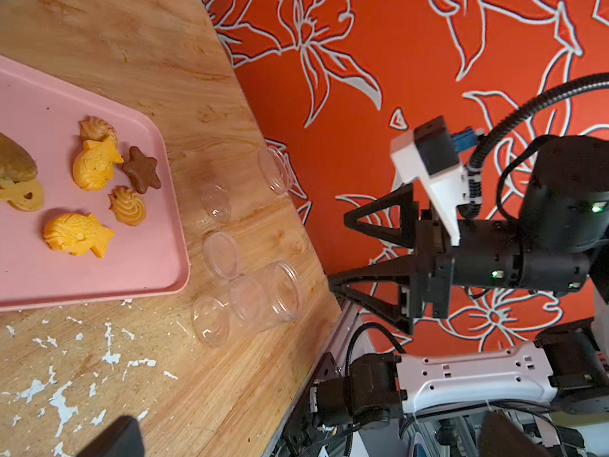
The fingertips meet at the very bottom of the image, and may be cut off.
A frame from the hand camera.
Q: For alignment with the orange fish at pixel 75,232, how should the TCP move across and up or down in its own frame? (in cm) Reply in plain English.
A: To center the orange fish at pixel 75,232 on the tool axis, the gripper moves 20.9 cm to the left and 6.9 cm down.
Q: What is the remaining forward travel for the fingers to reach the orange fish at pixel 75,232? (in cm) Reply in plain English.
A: Measured along the approach axis, the fingertips are short of the orange fish at pixel 75,232 by 23.2 cm.
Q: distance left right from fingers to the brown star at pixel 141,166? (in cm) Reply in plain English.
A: Compared with the fingertips, the brown star at pixel 141,166 sits off to the side by 19.0 cm to the left.
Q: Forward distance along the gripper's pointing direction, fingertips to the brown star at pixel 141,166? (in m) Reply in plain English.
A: Along where the gripper points, the separation between its tips and the brown star at pixel 141,166 is 0.343 m.
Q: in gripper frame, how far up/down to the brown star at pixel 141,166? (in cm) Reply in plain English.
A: For the arm to point straight at the brown star at pixel 141,166, its up/down shift in the gripper's own frame is 4.9 cm down.
